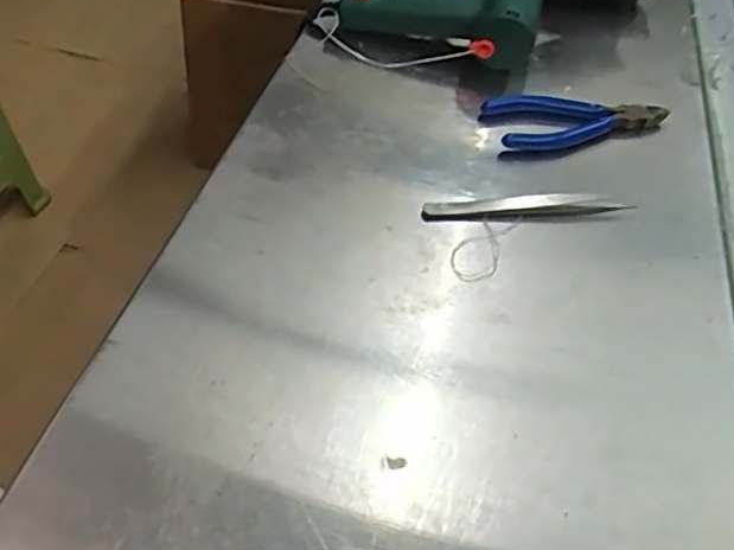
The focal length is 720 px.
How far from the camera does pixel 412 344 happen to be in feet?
1.152

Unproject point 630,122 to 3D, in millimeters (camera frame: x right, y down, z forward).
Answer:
(177, -102, 482)

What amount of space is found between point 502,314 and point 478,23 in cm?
23.8

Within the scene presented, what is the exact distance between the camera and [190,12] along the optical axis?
132.3 centimetres

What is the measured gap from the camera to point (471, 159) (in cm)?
45.4

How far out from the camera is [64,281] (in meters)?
1.237

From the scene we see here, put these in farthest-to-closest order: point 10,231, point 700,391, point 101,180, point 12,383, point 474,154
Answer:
point 101,180, point 10,231, point 12,383, point 474,154, point 700,391

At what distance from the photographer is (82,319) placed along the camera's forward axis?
117.1 centimetres

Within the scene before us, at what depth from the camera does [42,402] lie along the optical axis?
1127 mm

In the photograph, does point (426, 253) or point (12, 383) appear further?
point (12, 383)

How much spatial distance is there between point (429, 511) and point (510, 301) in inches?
4.79

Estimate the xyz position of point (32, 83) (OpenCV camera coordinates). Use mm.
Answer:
(-793, -454, 1702)

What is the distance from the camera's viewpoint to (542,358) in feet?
1.126

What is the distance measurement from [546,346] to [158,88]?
1.377 meters

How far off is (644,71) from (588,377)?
0.377 metres

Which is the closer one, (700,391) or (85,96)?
(700,391)

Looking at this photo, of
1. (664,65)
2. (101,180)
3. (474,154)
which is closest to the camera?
(474,154)

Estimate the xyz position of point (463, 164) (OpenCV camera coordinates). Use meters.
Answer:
(0.060, -0.070, 0.451)

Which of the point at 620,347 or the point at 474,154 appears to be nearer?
the point at 620,347

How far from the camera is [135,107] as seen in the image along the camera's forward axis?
5.123 feet

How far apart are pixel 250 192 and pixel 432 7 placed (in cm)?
20.6

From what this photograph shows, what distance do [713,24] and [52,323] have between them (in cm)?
104.2

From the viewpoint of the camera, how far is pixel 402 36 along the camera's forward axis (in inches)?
21.04
